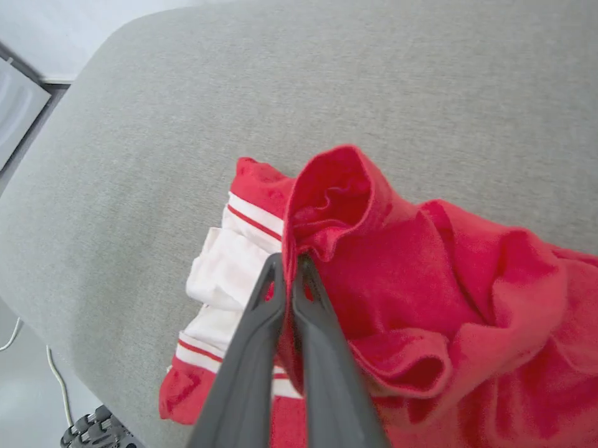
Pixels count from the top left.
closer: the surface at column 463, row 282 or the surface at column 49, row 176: the surface at column 463, row 282
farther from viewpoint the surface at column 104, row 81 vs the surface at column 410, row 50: the surface at column 104, row 81
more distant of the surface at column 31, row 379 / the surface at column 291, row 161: the surface at column 31, row 379
